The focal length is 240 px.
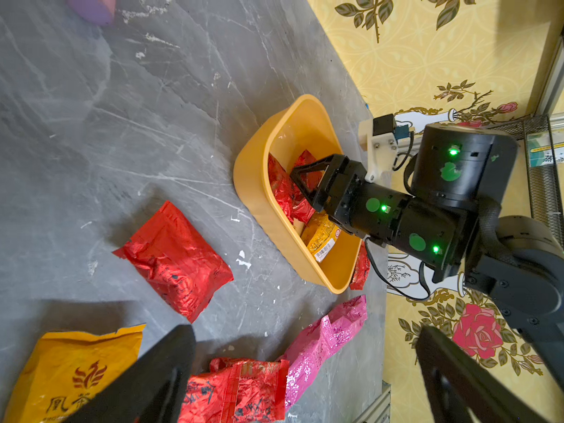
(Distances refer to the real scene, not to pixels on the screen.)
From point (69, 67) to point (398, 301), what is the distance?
0.862 metres

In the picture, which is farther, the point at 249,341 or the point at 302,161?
the point at 302,161

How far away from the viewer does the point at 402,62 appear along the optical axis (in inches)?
20.70

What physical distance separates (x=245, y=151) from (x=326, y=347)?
0.950 ft

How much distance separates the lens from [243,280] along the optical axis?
286 millimetres

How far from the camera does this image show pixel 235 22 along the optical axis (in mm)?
284

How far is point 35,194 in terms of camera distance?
0.530ft

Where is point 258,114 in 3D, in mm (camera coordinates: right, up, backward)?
(-29, 119, -310)

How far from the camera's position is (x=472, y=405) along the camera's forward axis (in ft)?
0.195

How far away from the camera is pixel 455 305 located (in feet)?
2.137

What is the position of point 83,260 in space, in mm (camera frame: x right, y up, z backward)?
(-138, -32, -179)

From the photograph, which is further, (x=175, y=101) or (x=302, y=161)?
(x=302, y=161)

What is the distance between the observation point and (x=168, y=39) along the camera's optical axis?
22.4cm

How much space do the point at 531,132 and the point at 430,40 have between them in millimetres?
369

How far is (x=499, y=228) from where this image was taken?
19.2 centimetres

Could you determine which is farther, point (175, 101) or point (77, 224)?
point (175, 101)

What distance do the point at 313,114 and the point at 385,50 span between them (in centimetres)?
34.3
